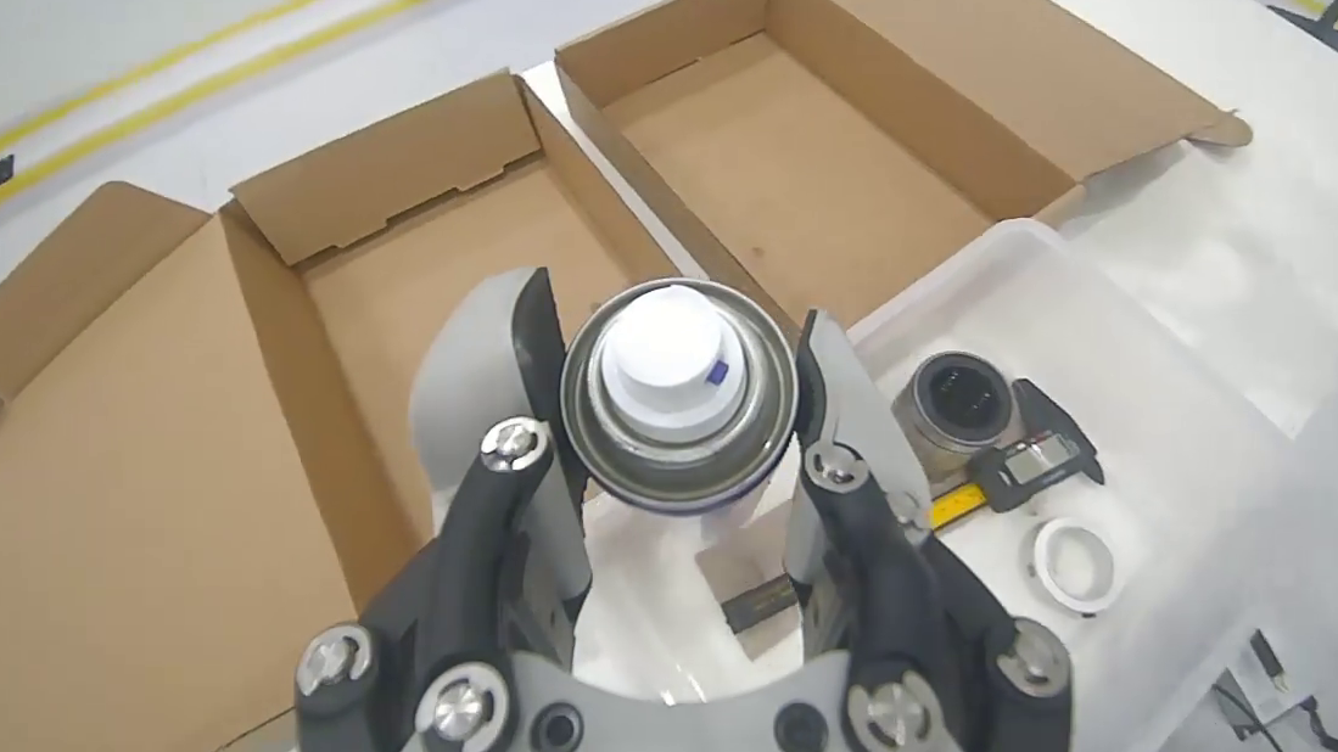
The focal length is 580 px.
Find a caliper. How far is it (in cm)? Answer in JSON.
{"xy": [1036, 465], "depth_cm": 32.4}
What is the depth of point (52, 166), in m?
1.679
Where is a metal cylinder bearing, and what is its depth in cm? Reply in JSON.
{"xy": [958, 411], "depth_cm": 29.8}
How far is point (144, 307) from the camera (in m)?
0.356
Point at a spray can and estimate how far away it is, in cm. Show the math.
Location: (675, 411)
Edge pixels: (560, 397), (796, 397)
Size in the image = 796 - 560 = 236 px
True size ≈ 4.6 cm
Distance from the camera = focal length · true size / size in the image = 580 · 4.6 / 236 = 11.3 cm
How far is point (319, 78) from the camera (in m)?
1.812
